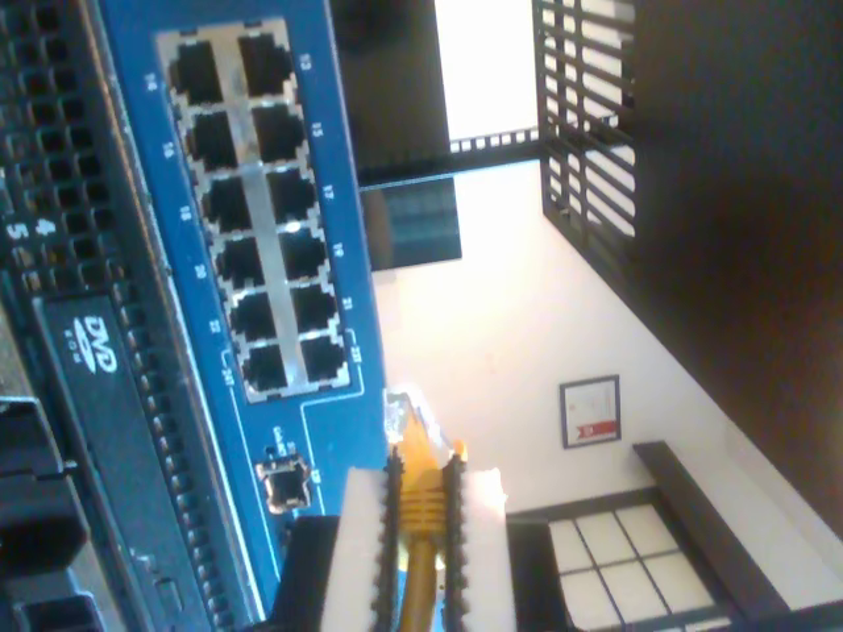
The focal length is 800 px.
Shifting my gaze from the blue switch seen at x=328, y=395 to the DVD drive seen at x=99, y=342 in this shot, do my eyes move right or left? -> left
Moving the center of a region of interest from the small single port seen at x=283, y=485 over to the DVD drive seen at x=99, y=342, is the horizontal move to the right or left? -> left
Which side of the image, left or right, is farther from the small single port seen at x=283, y=485? -> right
